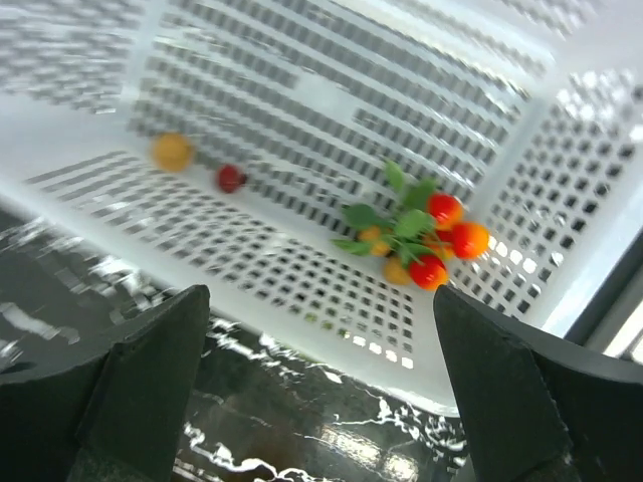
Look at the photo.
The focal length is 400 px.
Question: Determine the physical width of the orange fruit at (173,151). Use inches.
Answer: about 1.1 inches

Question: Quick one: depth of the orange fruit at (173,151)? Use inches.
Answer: about 11.1 inches

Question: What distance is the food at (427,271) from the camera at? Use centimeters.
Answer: about 26.7 centimeters

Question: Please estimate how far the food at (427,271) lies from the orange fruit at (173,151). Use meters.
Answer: about 0.198 meters

